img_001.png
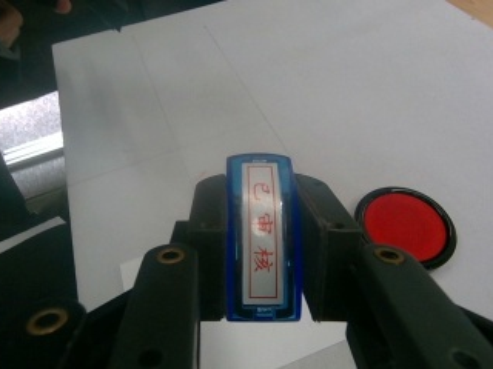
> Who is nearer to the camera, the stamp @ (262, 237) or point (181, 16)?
The stamp @ (262, 237).
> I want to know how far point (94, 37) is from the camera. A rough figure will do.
0.44 m.
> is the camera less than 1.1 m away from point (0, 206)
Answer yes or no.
Yes.
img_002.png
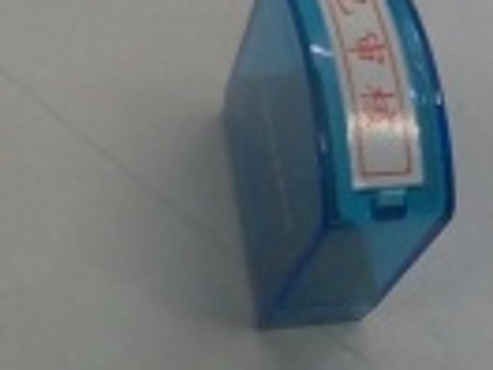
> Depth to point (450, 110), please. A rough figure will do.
0.19 m.
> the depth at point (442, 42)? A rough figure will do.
0.19 m.
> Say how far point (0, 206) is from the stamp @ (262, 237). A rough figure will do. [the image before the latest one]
0.50 m.
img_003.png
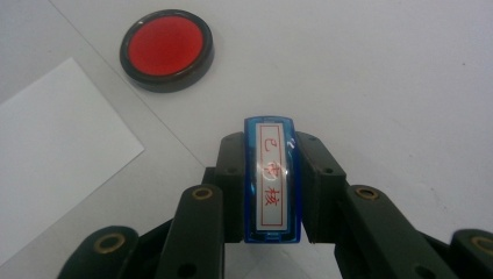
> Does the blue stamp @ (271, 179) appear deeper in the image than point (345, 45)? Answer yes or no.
No.
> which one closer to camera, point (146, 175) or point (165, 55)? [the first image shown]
Point (146, 175).
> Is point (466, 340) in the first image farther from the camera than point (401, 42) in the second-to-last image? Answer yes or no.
No.
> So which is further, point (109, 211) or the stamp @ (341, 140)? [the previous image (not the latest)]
Point (109, 211).
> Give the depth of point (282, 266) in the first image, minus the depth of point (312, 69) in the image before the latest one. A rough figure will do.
-0.04 m.
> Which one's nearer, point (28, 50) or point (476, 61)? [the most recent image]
Point (476, 61).
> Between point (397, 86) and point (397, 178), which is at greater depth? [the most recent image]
Point (397, 86).
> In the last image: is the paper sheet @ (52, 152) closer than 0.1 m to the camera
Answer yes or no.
No.
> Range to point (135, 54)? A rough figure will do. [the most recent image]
0.18 m.
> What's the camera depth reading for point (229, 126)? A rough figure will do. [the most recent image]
0.17 m.
